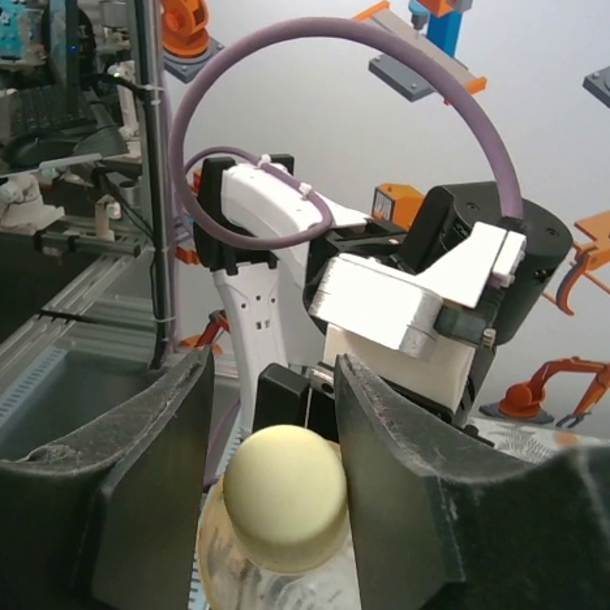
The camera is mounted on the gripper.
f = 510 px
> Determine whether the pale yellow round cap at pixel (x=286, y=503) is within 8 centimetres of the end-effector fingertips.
yes
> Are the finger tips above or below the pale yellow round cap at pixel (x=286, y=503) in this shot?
above
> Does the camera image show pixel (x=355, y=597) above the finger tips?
no
